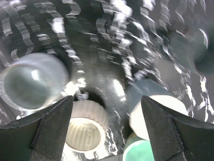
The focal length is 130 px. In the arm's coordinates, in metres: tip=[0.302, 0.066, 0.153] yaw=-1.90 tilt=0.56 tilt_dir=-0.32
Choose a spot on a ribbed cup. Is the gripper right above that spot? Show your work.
Ribbed cup: at (85, 131)
Where the gripper would land: (108, 70)
Gap right in the picture ≈ -0.055 m
Gap up in the picture ≈ -0.142 m
Picture right, in the arm's axes = (cos(yaw), sin(yaw)) = (cos(-1.90), sin(-1.90)) = (-0.323, -0.946)
Picture up, in the arm's axes = (-sin(yaw), cos(yaw)) = (0.946, -0.323)
Move = gap right × picture right + gap up × picture up = -0.055 × (-0.323, -0.946) + (-0.142) × (0.946, -0.323) = (-0.117, 0.098) m
Target = tip + move = (0.302, 0.066) + (-0.117, 0.098) = (0.185, 0.164) m
Length of the move = √((-0.117)² + 0.098²) = 0.153 m
Lined up (within 0.02 m)? 0.153 ≥ 0.02, so no
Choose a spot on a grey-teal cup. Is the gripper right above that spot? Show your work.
Grey-teal cup: at (145, 90)
Where the gripper would land: (108, 70)
Gap right in the picture ≈ 0.060 m
Gap up in the picture ≈ -0.013 m
Picture right, in the arm's axes = (cos(yaw), sin(yaw)) = (cos(-1.90), sin(-1.90)) = (-0.323, -0.946)
Picture up, in the arm's axes = (-sin(yaw), cos(yaw)) = (0.946, -0.323)
Move = gap right × picture right + gap up × picture up = 0.060 × (-0.323, -0.946) + (-0.013) × (0.946, -0.323) = (-0.032, -0.053) m
Target = tip + move = (0.302, 0.066) + (-0.032, -0.053) = (0.270, 0.013) m
Length of the move = √((-0.032)² + (-0.053)²) = 0.062 m
Lined up (within 0.02 m)? 0.062 ≥ 0.02, so no
